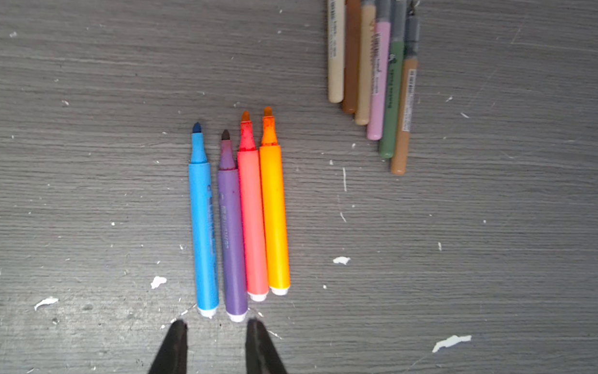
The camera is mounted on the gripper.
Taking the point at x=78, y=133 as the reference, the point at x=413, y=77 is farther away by 62 mm.
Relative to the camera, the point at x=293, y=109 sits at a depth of 239 mm.
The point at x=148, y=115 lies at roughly 205 mm from the camera.
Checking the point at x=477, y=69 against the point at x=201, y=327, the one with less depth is the point at x=201, y=327.
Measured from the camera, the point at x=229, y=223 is 218 mm away.
